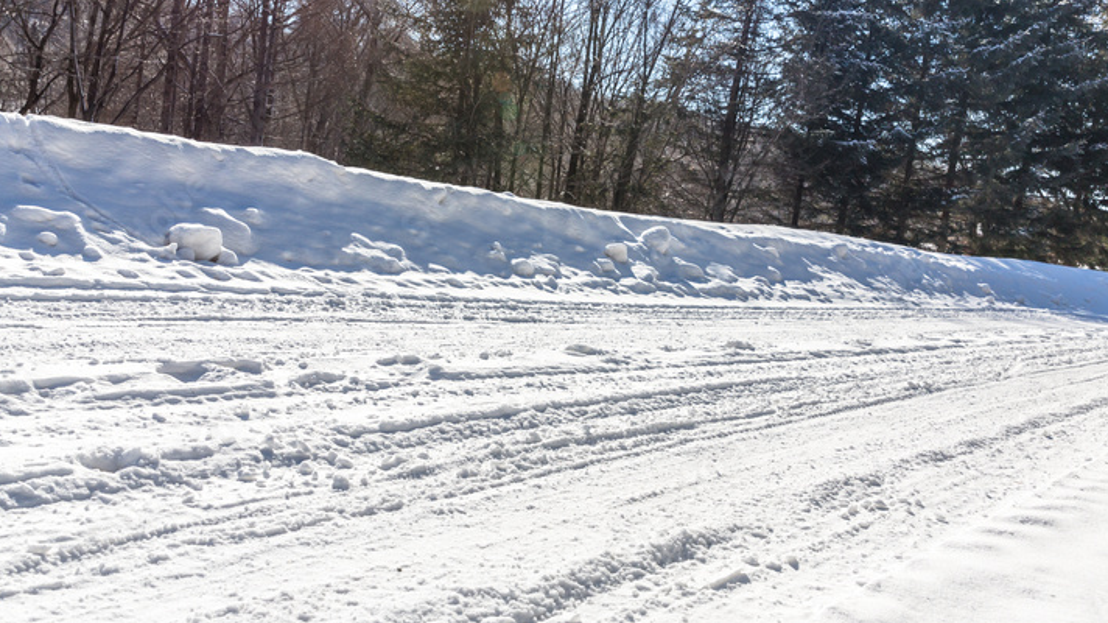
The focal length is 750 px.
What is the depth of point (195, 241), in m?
4.699
